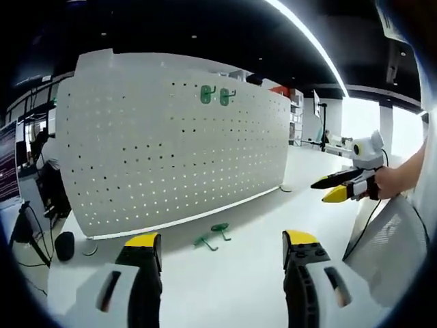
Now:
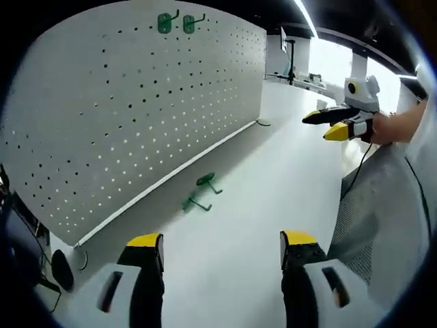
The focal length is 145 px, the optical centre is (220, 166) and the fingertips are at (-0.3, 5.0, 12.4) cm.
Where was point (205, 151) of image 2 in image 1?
[226, 206]
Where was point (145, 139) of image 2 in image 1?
[178, 183]
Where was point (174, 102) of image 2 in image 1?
[206, 160]
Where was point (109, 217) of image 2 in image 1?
[129, 232]
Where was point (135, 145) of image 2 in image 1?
[169, 185]
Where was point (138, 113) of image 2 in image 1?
[177, 162]
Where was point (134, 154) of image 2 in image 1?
[167, 192]
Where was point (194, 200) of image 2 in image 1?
[205, 241]
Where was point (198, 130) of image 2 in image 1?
[223, 187]
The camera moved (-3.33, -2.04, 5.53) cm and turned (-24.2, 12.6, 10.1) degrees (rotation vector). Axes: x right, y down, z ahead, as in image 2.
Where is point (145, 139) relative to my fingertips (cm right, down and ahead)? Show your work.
Match in image 1: (178, 183)
Lens distortion: too large to triangulate
Estimated depth ≈ 22.8 cm
Right of the camera ≈ -13.2 cm
Down from the camera ≈ -4.9 cm
From the fingertips = (right, down, depth) - fingertips = (-13.2, -4.9, 22.8) - (-0.3, 5.0, 12.4) = (-12.9, -9.9, 10.4) cm
Would the fingertips close on that exact spot? no
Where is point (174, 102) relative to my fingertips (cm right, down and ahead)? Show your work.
Match in image 1: (206, 160)
Lens distortion: too large to triangulate
Estimated depth ≈ 24.0 cm
Right of the camera ≈ -8.5 cm
Down from the camera ≈ -12.0 cm
From the fingertips = (right, down, depth) - fingertips = (-8.5, -12.0, 24.0) - (-0.3, 5.0, 12.4) = (-8.2, -17.0, 11.6) cm
Would the fingertips close on that exact spot? no
